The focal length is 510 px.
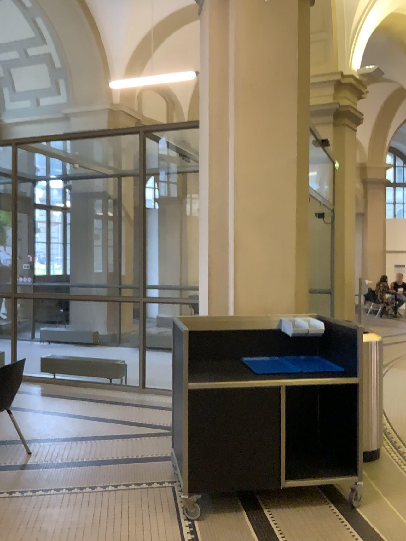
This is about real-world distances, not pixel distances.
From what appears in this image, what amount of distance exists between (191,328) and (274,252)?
920 millimetres

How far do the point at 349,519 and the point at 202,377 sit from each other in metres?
1.28

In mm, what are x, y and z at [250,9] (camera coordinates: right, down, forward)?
(384, -2123, 4076)

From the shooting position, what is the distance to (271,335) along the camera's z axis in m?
4.00

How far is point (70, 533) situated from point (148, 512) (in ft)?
1.62

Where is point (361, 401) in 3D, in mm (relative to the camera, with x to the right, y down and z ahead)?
(1097, 907, 3528)

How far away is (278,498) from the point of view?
3.43 m

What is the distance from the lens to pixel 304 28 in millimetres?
4166

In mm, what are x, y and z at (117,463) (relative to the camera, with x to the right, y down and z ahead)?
(-674, 1522, 4052)

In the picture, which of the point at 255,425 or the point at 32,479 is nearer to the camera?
the point at 255,425

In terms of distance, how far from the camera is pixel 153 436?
4.62 meters

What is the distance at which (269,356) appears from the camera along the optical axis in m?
3.90

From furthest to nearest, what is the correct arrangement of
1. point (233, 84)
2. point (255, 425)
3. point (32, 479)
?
point (233, 84) > point (32, 479) > point (255, 425)

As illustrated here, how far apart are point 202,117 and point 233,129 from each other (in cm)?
35

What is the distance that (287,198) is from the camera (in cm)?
414

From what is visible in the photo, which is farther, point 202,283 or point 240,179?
point 202,283

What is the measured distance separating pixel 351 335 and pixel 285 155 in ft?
5.16

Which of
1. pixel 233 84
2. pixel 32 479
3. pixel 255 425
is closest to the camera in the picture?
pixel 255 425

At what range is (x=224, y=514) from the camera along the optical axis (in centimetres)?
323

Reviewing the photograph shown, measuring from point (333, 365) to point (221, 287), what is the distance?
1.11m

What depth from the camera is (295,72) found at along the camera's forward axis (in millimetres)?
4143

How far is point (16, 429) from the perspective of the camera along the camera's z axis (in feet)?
14.5

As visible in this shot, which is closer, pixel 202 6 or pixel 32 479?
pixel 32 479
